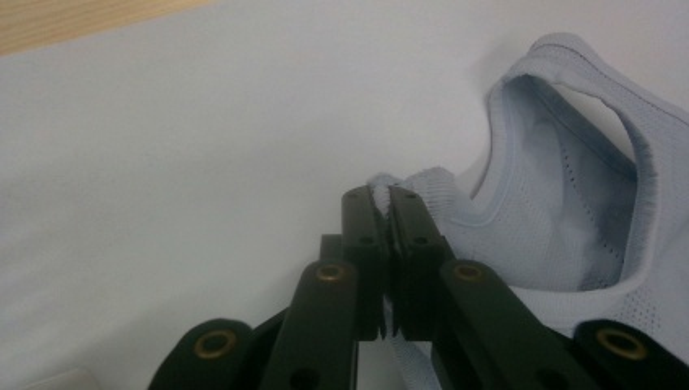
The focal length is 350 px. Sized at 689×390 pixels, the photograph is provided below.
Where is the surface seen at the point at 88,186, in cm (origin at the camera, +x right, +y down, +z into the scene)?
(-11.1, -0.4, 15.2)

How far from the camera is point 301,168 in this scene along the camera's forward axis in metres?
0.181

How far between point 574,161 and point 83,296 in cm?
25.6

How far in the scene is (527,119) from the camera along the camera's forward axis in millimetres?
212

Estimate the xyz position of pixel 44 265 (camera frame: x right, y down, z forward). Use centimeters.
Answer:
(-12.1, 2.8, 14.1)

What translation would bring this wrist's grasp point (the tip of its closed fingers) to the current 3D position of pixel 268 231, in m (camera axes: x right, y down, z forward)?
(-0.046, 0.010, 0.055)

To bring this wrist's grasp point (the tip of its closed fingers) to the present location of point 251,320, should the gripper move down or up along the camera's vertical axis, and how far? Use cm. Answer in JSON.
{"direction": "down", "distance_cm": 4.9}

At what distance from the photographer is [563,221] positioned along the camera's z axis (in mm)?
199

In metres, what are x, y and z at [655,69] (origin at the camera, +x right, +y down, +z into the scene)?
(0.253, -0.103, 0.285)

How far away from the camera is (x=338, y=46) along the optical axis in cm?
20.5

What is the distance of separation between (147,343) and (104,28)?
165 mm

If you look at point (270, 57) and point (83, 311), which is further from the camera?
point (270, 57)

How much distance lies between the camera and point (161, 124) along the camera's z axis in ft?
0.548

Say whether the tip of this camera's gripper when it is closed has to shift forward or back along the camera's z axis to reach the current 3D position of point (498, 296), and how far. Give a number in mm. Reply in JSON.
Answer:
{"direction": "back", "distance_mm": 49}

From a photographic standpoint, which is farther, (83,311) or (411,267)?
(83,311)

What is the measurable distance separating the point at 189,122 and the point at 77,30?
3.33 inches

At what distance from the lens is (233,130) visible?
0.577ft

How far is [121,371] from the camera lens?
139mm

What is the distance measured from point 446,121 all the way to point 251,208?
0.413 ft

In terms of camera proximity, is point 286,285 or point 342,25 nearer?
point 286,285

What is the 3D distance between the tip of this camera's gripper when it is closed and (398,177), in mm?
85

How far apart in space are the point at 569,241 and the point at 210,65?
8.50 inches

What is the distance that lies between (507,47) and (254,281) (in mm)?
225

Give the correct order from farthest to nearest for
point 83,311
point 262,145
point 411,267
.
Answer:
1. point 262,145
2. point 83,311
3. point 411,267

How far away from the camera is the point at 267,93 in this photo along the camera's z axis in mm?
186

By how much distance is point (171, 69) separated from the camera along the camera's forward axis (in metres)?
0.175

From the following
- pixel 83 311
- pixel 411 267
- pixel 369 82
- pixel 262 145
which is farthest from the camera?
pixel 369 82
